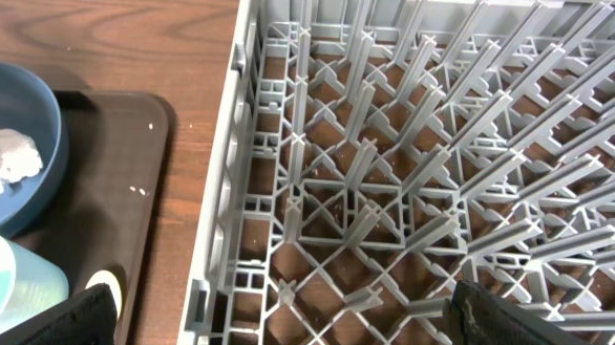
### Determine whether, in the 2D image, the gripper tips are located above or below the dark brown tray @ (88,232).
below

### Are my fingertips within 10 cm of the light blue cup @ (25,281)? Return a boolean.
false

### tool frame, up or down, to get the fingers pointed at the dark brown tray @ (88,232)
down

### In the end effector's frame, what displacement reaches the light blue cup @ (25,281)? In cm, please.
16.8 cm to the left, then 8.0 cm down, then 10.6 cm forward

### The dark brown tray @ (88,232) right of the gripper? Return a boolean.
false

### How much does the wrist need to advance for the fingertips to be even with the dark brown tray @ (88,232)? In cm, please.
19.6 cm

